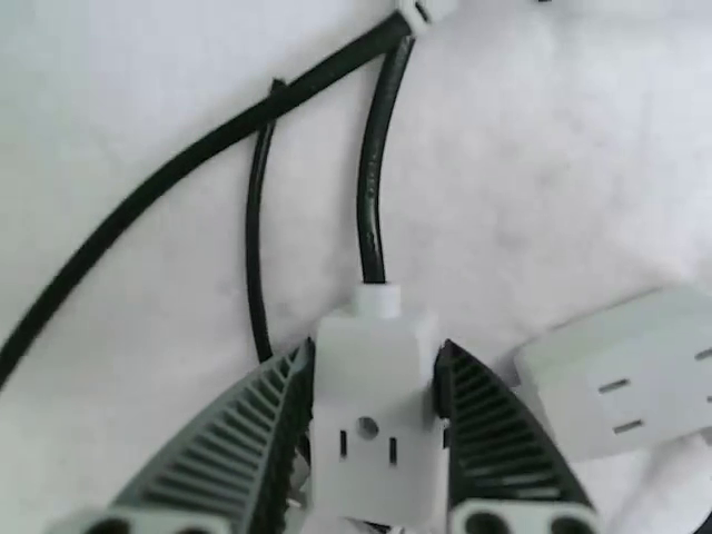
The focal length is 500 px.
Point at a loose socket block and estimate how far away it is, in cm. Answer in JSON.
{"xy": [623, 373], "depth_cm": 12.6}
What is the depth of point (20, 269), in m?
0.16
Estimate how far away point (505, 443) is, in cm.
9.3
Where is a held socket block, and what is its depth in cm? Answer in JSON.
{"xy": [373, 446], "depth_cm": 12.3}
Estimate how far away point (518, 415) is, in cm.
9.8
